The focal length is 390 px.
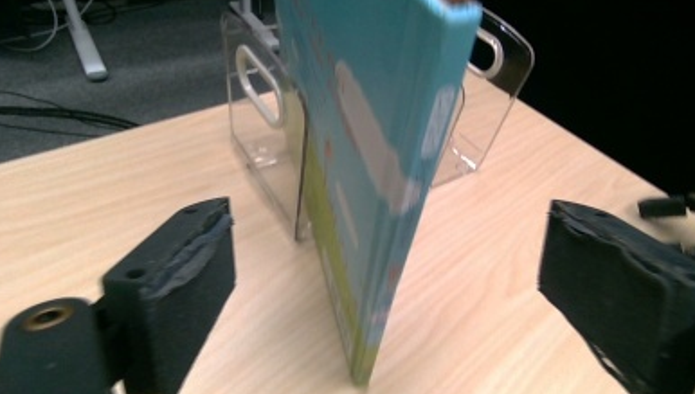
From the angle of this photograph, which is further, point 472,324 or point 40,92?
point 40,92

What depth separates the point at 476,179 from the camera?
17.40 inches

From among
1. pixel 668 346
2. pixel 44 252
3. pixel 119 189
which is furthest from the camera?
pixel 119 189

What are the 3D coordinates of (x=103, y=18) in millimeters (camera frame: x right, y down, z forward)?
(-1117, -816, 1795)

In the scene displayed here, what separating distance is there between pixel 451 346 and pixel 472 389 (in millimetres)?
33

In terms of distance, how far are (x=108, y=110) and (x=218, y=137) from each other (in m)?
1.21

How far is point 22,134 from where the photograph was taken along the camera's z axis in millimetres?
1236

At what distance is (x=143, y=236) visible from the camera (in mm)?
323

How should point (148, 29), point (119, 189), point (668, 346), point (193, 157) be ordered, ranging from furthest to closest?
point (148, 29) > point (193, 157) > point (119, 189) > point (668, 346)

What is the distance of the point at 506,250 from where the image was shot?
1.230ft

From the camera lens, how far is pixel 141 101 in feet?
4.73

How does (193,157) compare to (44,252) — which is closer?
(44,252)

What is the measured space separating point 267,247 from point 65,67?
64.37 inches

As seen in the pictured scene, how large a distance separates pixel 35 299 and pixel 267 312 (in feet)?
0.53

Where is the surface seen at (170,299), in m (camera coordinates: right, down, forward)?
(-0.030, 0.017, 0.066)

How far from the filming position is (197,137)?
41.5 cm

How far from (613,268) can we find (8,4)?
73.17 inches

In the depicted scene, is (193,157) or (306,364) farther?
(193,157)

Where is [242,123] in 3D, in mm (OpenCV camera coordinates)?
(-104, -73, 389)

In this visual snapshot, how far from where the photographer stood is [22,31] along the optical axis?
1.41 metres

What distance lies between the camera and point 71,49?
5.201 feet

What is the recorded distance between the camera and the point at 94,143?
38.7cm

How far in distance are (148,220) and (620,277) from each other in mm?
343
